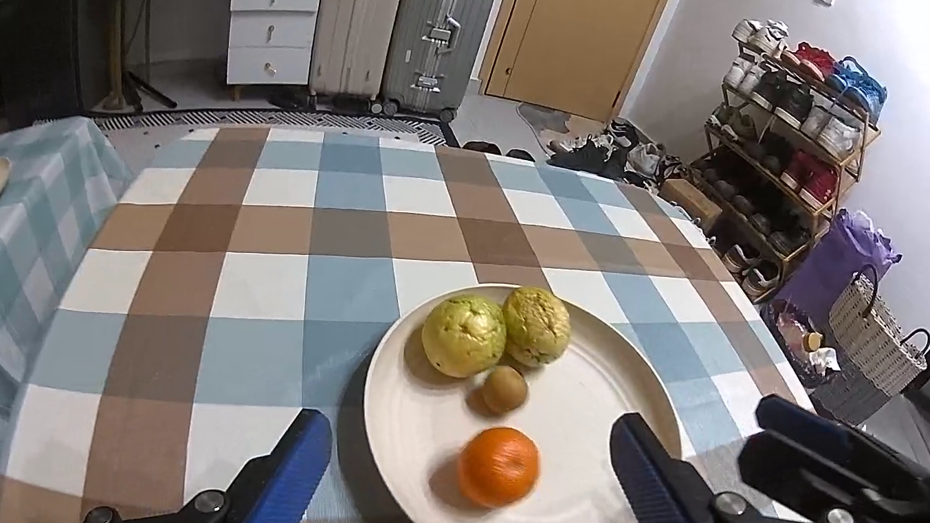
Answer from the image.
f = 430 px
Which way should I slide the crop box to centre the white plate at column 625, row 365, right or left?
right

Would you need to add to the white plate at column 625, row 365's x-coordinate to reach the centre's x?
no

